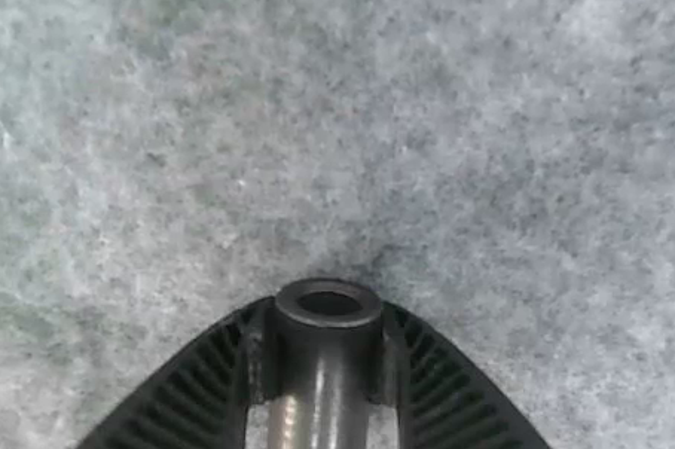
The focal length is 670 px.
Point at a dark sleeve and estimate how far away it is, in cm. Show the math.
Location: (321, 399)
Edges: (279, 389), (371, 390)
Apparent size = sqrt((371 - 279)**2 + (390 - 389)**2) = 92 px
Physical size ~ 1.6 cm
Depth = focal length * physical size / apparent size = 670 * 1.6 / 92 = 11.7 cm
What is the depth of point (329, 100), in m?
0.11
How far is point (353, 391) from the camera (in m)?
0.11
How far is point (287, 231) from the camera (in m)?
0.12
